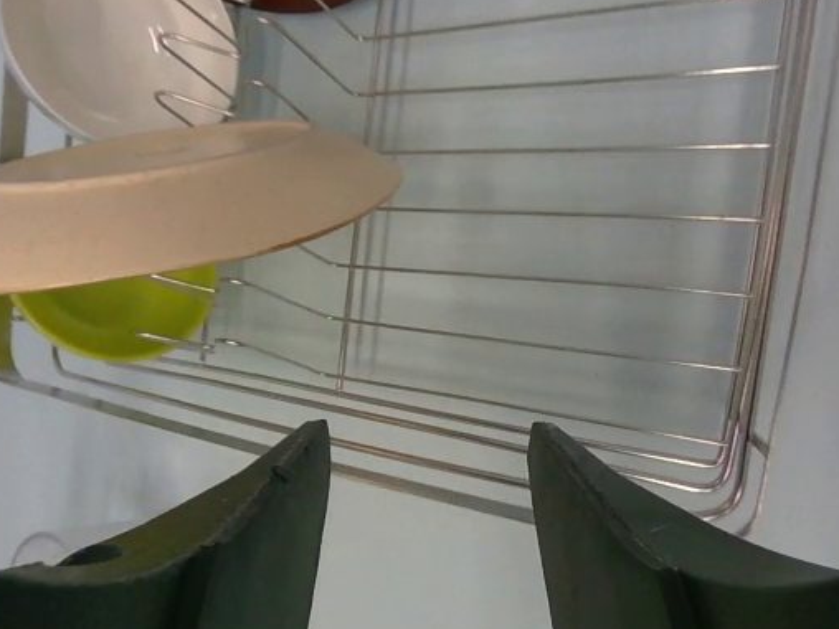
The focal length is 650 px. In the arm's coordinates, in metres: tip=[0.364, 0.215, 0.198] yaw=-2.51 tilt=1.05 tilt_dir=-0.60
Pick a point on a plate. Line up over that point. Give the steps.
Plate: at (83, 25)
Going straight down, the gripper lands at: (620, 421)
Gap right in the image ~ -0.245 m
Gap up in the image ~ 0.208 m
Image right, in the arm's axes = (cos(yaw), sin(yaw)) = (cos(-2.51), sin(-2.51)) = (-0.807, -0.590)
Image up, in the arm's axes = (-sin(yaw), cos(yaw)) = (0.590, -0.807)
Move = gap right * image right + gap up * image up = -0.245 * (-0.807, -0.590) + 0.208 * (0.590, -0.807) = (0.320, -0.023) m
Target = tip + move = (0.364, 0.215) + (0.320, -0.023) = (0.684, 0.192) m
Distance to move = sqrt(0.320**2 + (-0.023)**2) = 0.321 m
Lined up to begin with (within 0.02 m)? 0.321 >= 0.02, so no
